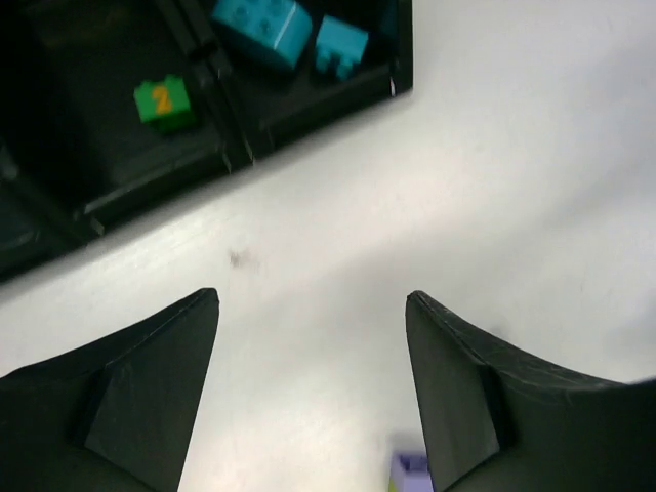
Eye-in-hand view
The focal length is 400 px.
Edge to edge, the teal flower-faced brick located at column 342, row 41 spans 30 mm.
The distance between the lens and the teal flower-faced brick located at column 342, row 41 is 256 mm.
